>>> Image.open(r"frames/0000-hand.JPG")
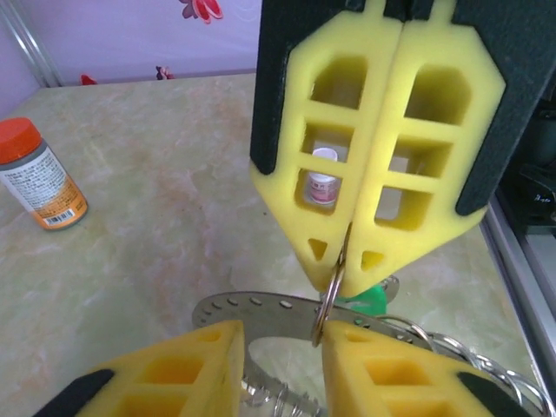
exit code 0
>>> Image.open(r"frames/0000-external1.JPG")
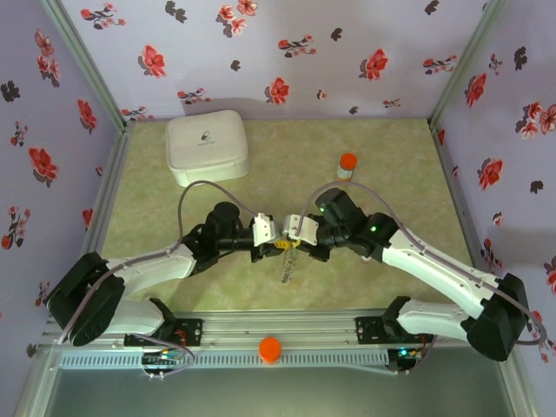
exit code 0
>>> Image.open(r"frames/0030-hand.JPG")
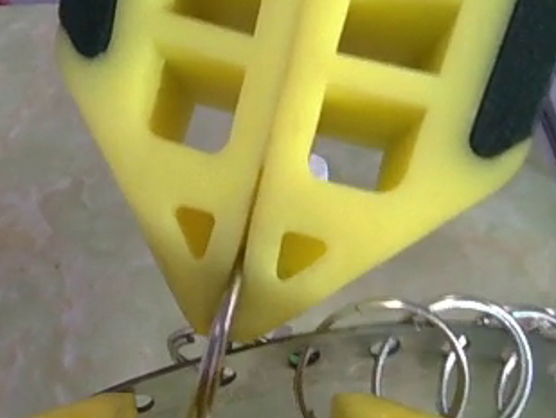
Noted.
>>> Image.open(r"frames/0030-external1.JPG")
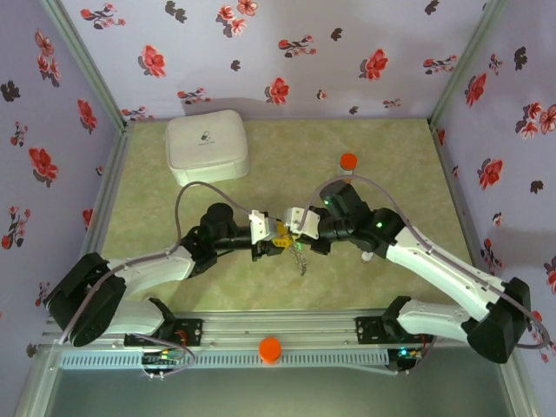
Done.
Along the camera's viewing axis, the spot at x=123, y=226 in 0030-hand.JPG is 15.6 inches out.
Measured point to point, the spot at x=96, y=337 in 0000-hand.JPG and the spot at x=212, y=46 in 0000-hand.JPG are 21.4 inches apart.
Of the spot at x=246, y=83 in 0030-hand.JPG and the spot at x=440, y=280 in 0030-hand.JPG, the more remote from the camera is the spot at x=440, y=280 in 0030-hand.JPG.
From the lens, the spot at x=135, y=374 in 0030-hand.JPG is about 12.6 inches away.
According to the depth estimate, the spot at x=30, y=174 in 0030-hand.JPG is 17.2 inches from the camera.
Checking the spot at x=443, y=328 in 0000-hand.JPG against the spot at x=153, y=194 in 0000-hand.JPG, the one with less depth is the spot at x=443, y=328 in 0000-hand.JPG.
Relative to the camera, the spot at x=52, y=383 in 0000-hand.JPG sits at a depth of 9.7 inches.
